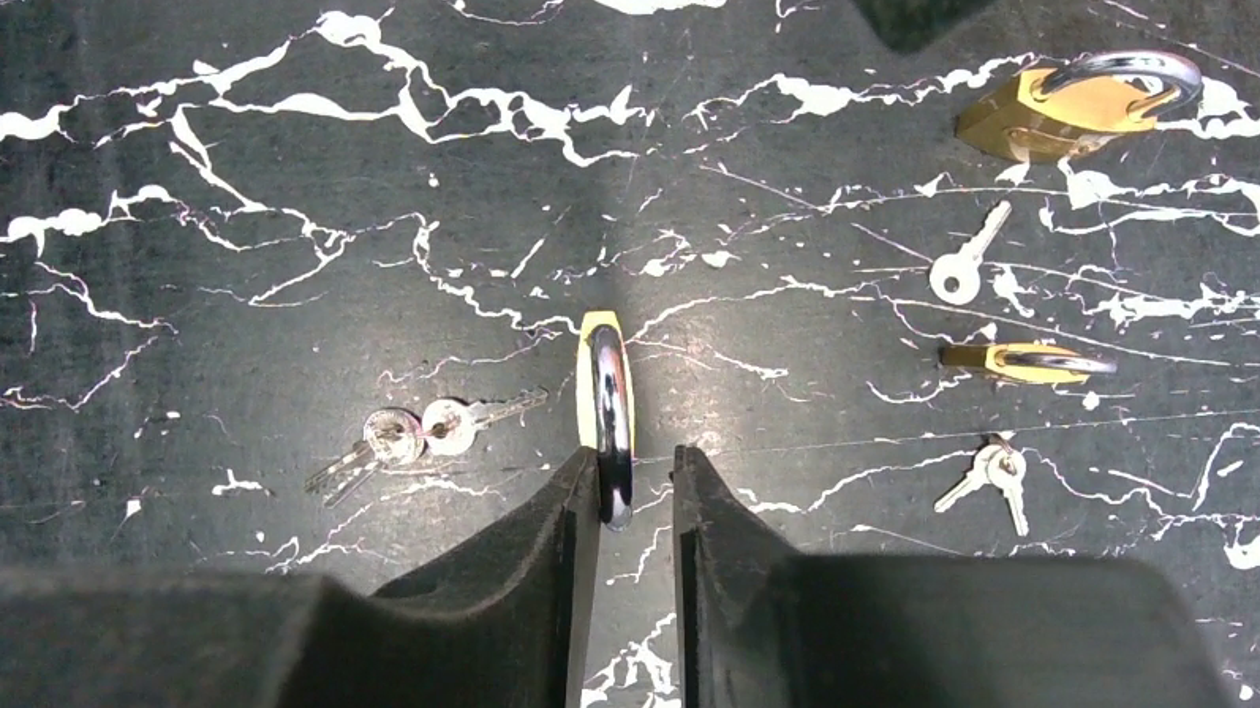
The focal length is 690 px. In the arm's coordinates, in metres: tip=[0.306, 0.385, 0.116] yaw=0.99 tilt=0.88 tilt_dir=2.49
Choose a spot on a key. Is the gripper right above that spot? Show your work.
Key: pixel (974, 479)
Going straight down, the gripper lands at: (635, 460)
Offset right in the image ≈ 0.131 m
Offset up in the image ≈ -0.021 m
Image right, in the arm's axes = (cos(yaw), sin(yaw)) = (cos(0.99), sin(0.99)) = (0.549, 0.836)
Image up, in the arm's axes = (-sin(yaw), cos(yaw)) = (-0.836, 0.549)
Move = offset right × image right + offset up × image up = 0.131 × (0.549, 0.836) + (-0.021) × (-0.836, 0.549) = (0.089, 0.098) m
Goal = tip + move = (0.306, 0.385) + (0.089, 0.098) = (0.395, 0.483) m
Distance to move = √(0.089² + 0.098²) = 0.132 m
Lined up (within 0.02 m)? 0.132 ≥ 0.02, so no
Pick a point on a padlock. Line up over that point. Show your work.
Padlock: pixel (1048, 119)
Going straight down, the gripper lands at: (635, 460)
Offset right in the image ≈ 0.133 m
Offset up in the image ≈ 0.099 m
Image right, in the arm's axes = (cos(yaw), sin(yaw)) = (cos(0.99), sin(0.99)) = (0.549, 0.836)
Image up, in the arm's axes = (-sin(yaw), cos(yaw)) = (-0.836, 0.549)
Move = offset right × image right + offset up × image up = 0.133 × (0.549, 0.836) + 0.099 × (-0.836, 0.549) = (-0.010, 0.166) m
Goal = tip + move = (0.306, 0.385) + (-0.010, 0.166) = (0.296, 0.551) m
Distance to move = √((-0.010)² + 0.166²) = 0.166 m
Lined up already (within 0.02 m)? 0.166 ≥ 0.02, so no
